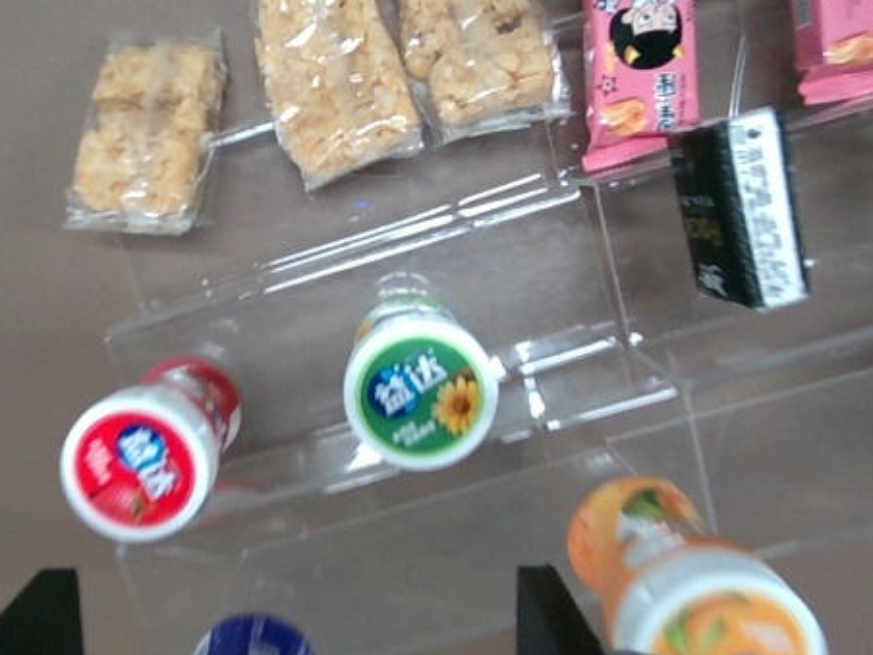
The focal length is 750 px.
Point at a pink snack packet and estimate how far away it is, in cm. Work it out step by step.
Pixel: (642, 80)
Endpoints: (585, 36), (693, 29)
Size in the image = √((693 − 585)² + (36 − 29)²) = 108 px
Physical size ≈ 4.9 cm
Distance from the camera = focal length × physical size / size in the image = 750 × 4.9 / 108 = 34.0 cm
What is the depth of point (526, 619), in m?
0.13
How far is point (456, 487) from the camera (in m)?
0.44
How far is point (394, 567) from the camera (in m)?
0.44
